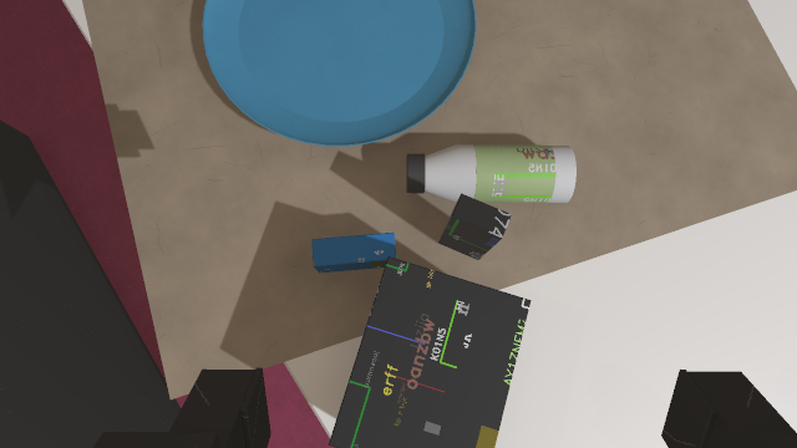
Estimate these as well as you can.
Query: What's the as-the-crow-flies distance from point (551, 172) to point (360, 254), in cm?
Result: roughly 15 centimeters
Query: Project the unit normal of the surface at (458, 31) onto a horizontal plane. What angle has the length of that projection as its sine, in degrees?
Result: roughly 22 deg
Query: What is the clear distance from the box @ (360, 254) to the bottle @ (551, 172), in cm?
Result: roughly 4 centimeters
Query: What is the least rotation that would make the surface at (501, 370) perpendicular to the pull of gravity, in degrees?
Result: roughly 0 deg
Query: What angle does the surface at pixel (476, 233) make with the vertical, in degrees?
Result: roughly 1 deg
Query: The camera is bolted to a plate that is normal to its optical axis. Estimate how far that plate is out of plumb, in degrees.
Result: roughly 77 deg
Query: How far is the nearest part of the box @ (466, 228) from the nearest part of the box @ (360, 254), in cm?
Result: roughly 3 centimeters
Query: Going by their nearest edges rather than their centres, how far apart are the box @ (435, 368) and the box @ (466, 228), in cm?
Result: roughly 3 centimeters
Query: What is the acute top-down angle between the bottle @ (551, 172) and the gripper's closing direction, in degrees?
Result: roughly 0 deg
